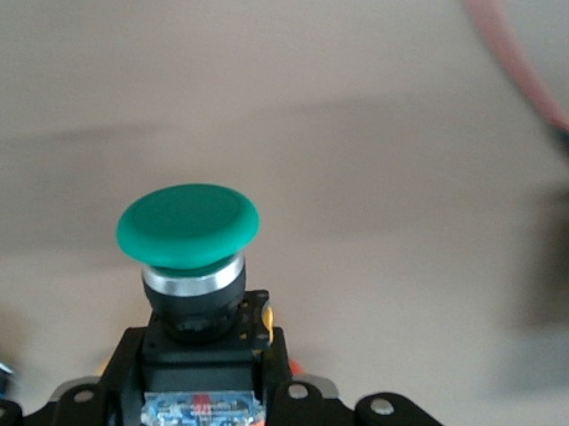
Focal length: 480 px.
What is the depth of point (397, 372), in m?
0.331
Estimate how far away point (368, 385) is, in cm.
33.4
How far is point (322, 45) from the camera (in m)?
0.216
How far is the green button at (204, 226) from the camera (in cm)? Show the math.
Real size ≈ 3.8 cm
Endpoints: (118, 226), (258, 226)
Size in the image = 258 − 118 = 140 px
Distance from the camera = focal length × real size / size in the image = 480 × 3.8 / 140 = 13.0 cm
